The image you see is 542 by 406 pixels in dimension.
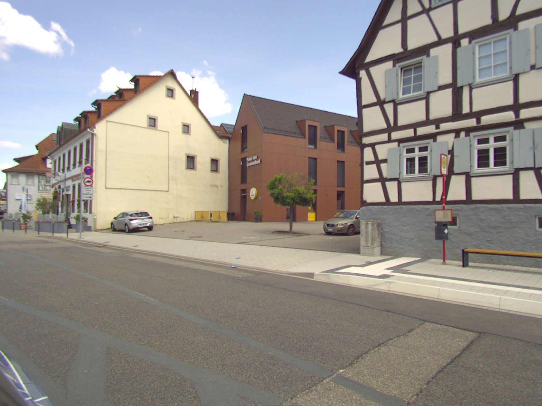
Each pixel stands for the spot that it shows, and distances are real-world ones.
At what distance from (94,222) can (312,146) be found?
1928cm

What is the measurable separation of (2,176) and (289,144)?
47.6m

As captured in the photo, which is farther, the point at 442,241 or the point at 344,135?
the point at 344,135

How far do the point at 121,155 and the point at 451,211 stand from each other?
25.3 meters

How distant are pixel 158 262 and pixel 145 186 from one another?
60.3 ft

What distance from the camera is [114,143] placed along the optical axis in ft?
89.8

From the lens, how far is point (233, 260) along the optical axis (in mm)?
12318

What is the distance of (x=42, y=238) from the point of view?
80.6 ft

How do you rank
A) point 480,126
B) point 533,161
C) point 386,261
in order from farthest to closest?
1. point 386,261
2. point 480,126
3. point 533,161

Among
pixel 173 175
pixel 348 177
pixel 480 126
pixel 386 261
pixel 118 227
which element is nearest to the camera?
pixel 480 126

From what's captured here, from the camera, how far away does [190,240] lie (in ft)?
65.9

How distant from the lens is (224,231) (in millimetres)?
24225

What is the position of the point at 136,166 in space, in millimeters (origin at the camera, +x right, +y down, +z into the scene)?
(-11157, -2932, 28480)

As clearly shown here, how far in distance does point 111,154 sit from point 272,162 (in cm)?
1286

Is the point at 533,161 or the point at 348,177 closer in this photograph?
the point at 533,161

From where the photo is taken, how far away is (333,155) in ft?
107

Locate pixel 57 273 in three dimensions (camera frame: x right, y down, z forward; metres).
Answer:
(-5.49, 1.76, 8.88)

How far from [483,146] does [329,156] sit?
2325 centimetres

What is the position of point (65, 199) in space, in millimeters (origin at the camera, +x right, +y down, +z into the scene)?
(-19468, -314, 32654)

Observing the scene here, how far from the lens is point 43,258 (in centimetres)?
1283

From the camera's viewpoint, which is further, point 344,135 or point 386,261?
point 344,135

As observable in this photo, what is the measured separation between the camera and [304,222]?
30.6 metres

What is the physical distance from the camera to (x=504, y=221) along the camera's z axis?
883 centimetres
